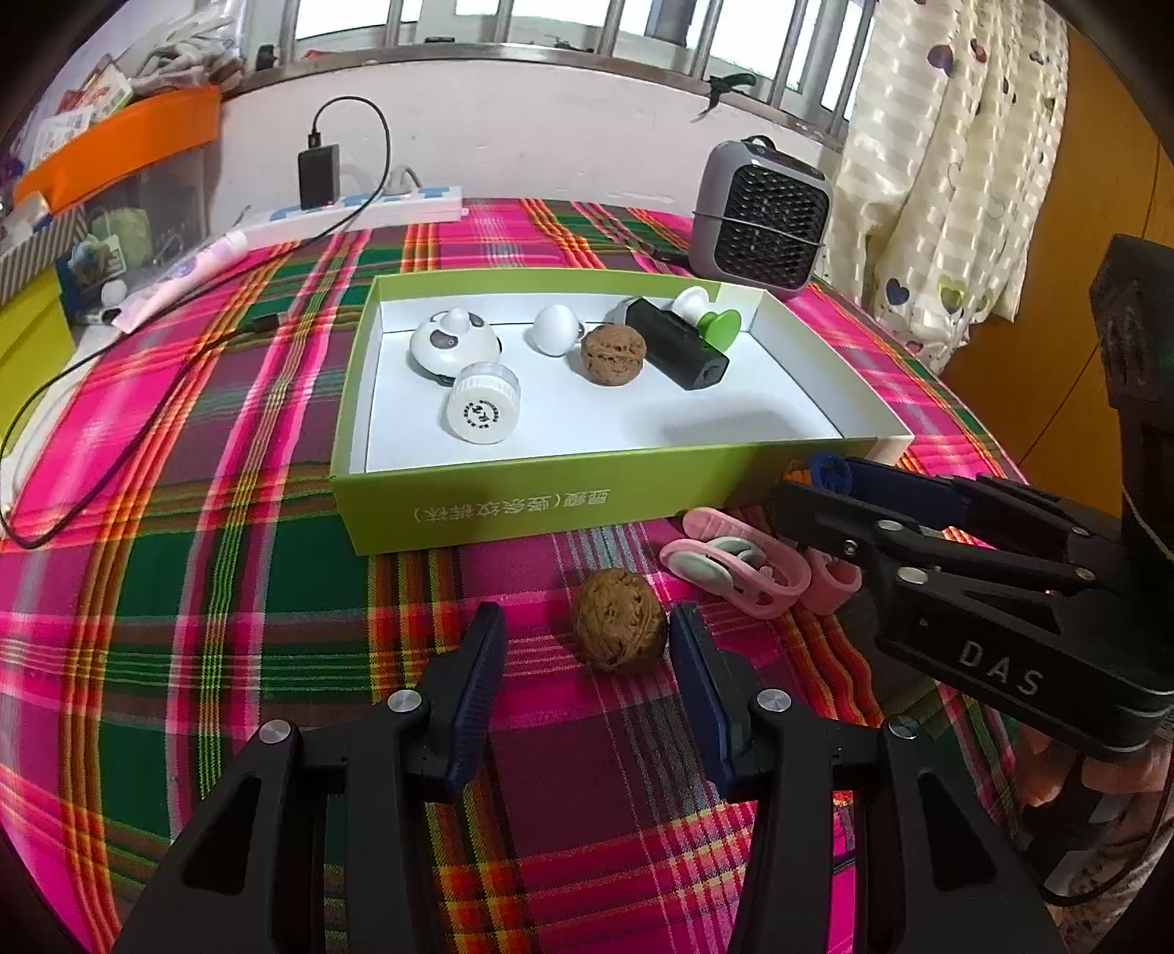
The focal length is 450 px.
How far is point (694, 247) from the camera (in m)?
0.323
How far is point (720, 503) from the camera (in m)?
0.167
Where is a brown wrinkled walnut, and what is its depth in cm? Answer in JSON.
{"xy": [621, 630], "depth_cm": 11.1}
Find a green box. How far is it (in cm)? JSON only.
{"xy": [409, 485], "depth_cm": 11.3}
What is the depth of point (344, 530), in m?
0.138
